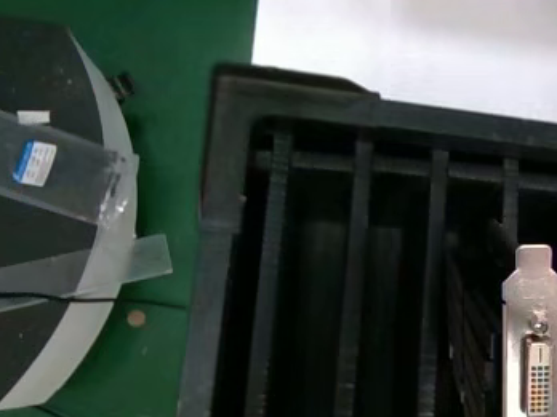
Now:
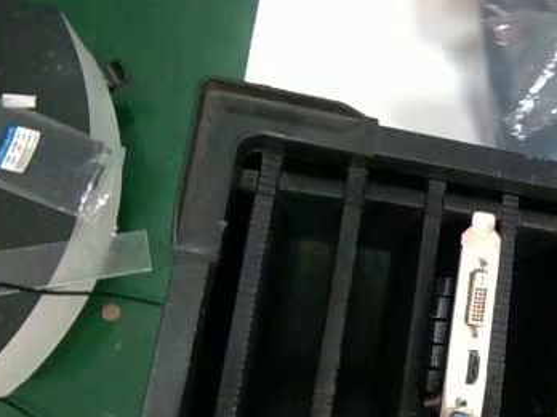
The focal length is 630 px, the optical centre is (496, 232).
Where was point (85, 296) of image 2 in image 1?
[110, 303]
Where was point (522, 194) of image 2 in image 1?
[521, 157]
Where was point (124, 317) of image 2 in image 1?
[148, 322]
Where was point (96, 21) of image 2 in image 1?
[100, 36]
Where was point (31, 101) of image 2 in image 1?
[45, 116]
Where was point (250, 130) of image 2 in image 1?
[261, 110]
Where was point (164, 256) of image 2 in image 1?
[183, 257]
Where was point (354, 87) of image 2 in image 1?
[355, 72]
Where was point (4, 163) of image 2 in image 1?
[24, 178]
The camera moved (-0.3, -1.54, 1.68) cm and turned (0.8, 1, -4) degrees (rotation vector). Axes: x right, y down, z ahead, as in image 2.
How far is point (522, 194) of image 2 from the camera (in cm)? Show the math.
Same point in image 1: (521, 157)
Lens distortion: small
Without the rotation = (521, 157) rotated by (-0.8, -1, 4) degrees = (515, 167)
Parallax in y = 167 - 194 = -27 px
Pixels from centre = 167 - 232 = -65 px
Depth = (focal length × move down - pixels from centre × move ahead) / parallax = (630 × (-1.54) - (-65) × 1.68) / (-27) = (-970.2 - (-109.2)) / (-27) = -861 / (-27) = 31.9 cm
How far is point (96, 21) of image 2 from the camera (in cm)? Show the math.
Same point in image 1: (100, 36)
Lens distortion: too large to triangulate
Estimated depth ≈ 105.2 cm
